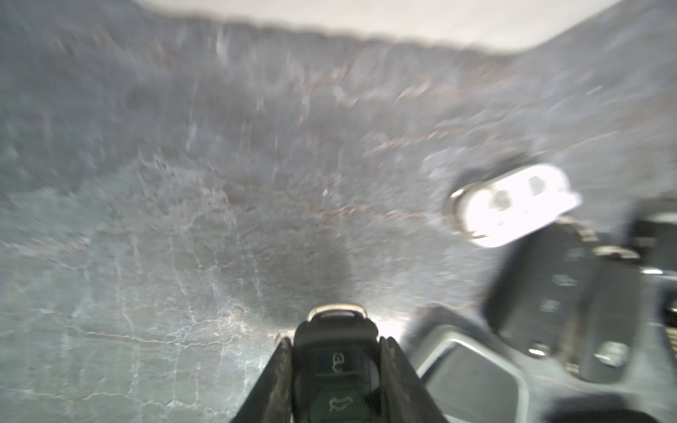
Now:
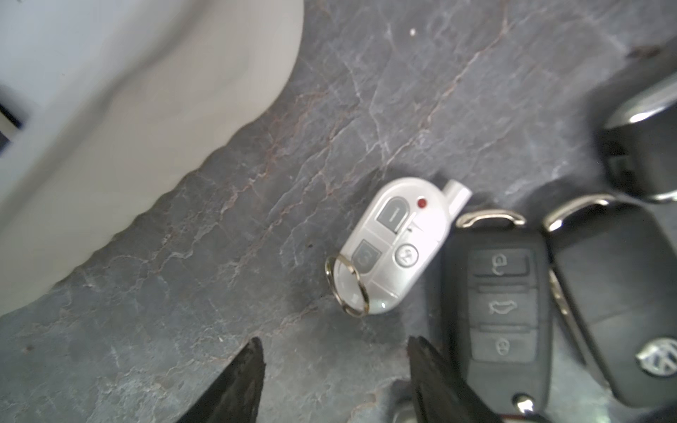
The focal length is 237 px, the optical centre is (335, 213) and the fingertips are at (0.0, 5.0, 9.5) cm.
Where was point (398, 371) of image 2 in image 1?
[448, 300]
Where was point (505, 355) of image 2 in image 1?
[545, 313]
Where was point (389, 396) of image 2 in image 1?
[430, 316]
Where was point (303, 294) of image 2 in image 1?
[421, 201]
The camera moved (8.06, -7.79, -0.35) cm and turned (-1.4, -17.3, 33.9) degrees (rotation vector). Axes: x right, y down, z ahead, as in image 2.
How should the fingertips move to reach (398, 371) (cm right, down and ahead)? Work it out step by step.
Same point in image 1: (448, 300)
Lens distortion: small
Corrected for the turn = (448, 300) rotated by (1.4, 17.3, -33.9) degrees = (589, 194)
Parallax in x = 589 - 398 = 191 px
Pixels from centre = 589 - 335 = 254 px
Depth = (focal length * move right - pixels from centre * move ahead) / parallax = (237 * 8.06 - 254 * (-0.35)) / 191 = (1910.22 - (-88.9)) / 191 = 1999.12 / 191 = 10.5 cm
Right of the camera ~ 2.8 cm
Down from the camera ~ 6.6 cm
Offset = (right, down, depth) - fingertips = (2.8, 6.6, 10.5) - (0.0, 5.0, 9.5) = (2.8, 1.6, 1.0) cm
Between the fingers? no
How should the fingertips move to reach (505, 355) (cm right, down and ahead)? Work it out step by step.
Same point in image 1: (545, 313)
Lens distortion: small
Corrected for the turn = (545, 313) rotated by (1.4, 17.3, -33.9) degrees = (758, 128)
Parallax in x = 758 - 505 = 253 px
Pixels from centre = 758 - 335 = 423 px
Depth = (focal length * move right - pixels from centre * move ahead) / parallax = (237 * 8.06 - 423 * (-0.35)) / 253 = (1910.22 - (-148.05)) / 253 = 2058.27 / 253 = 8.1 cm
Right of the camera ~ 5.9 cm
Down from the camera ~ 4.6 cm
Offset = (right, down, depth) - fingertips = (5.9, 4.6, 8.1) - (0.0, 5.0, 9.5) = (5.9, -0.4, -1.4) cm
Between the fingers? no
